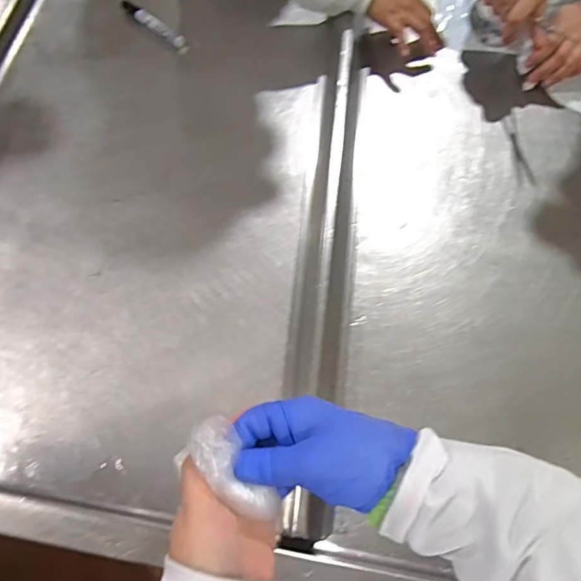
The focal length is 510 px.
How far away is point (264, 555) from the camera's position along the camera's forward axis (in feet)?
1.079

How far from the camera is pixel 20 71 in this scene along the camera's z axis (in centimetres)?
77.4

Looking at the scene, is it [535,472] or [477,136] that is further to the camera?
[477,136]

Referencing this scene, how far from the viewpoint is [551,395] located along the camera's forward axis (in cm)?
57.6

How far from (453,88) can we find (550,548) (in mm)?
662

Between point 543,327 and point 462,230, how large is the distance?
154mm

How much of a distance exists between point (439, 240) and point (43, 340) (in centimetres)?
50.7

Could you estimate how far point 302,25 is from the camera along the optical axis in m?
0.807

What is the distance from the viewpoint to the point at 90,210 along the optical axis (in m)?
0.672

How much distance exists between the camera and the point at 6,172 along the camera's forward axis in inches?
27.75

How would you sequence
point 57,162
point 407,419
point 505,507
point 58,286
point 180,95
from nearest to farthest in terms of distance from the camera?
point 505,507 < point 407,419 < point 58,286 < point 57,162 < point 180,95

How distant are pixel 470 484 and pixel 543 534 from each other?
0.140 feet

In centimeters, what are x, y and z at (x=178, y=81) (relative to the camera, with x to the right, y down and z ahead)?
(-17.1, -32.1, 77.6)

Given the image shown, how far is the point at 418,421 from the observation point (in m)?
0.567

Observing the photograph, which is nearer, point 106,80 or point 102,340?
point 102,340

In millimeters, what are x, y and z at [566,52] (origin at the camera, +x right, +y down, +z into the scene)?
(375, -324, 688)

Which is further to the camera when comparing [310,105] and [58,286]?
[310,105]

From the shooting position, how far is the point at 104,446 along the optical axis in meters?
0.565

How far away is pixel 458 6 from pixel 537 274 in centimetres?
46.3

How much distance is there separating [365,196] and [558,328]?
0.288m

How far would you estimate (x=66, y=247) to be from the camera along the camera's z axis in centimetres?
65.5

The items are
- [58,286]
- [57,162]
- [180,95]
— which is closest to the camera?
[58,286]

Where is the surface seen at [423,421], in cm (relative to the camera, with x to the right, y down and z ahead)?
(14.9, 14.8, 56.8)
